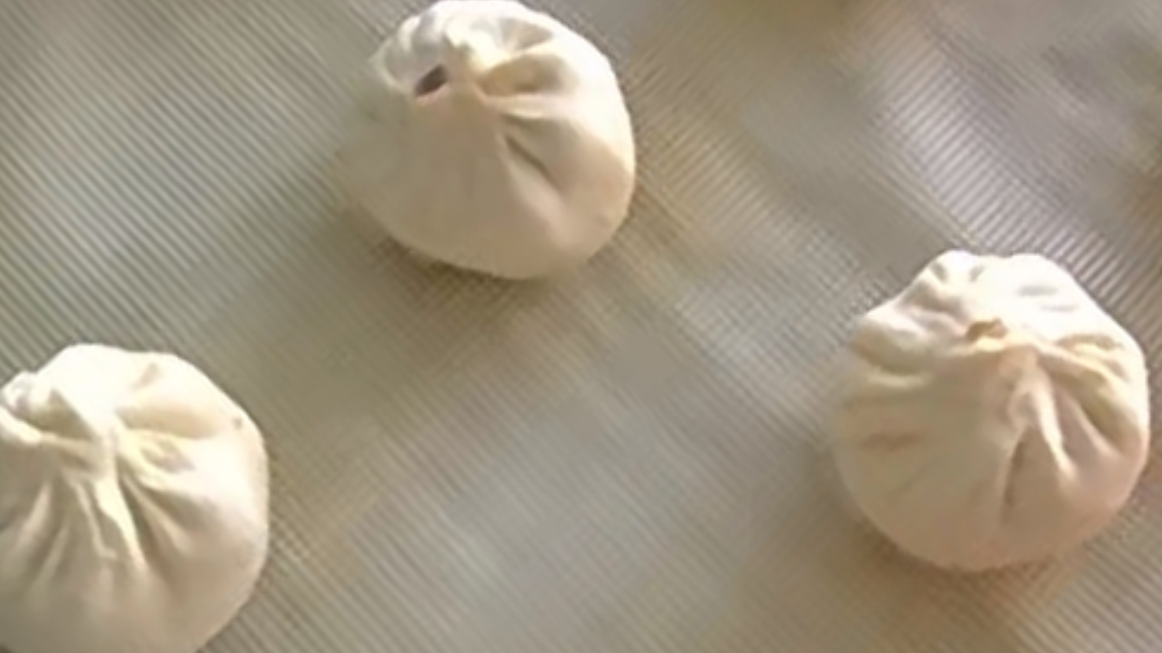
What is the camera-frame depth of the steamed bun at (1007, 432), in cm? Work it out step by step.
Edges: (825, 411), (1150, 411)
Physical size across the view: about 5.7 cm
Size in pixels = 1150 - 825 = 325 px
Focal length: about 1820 px
Depth = focal length * physical size / size in pixels = 1820 * 5.7 / 325 = 31.9 cm
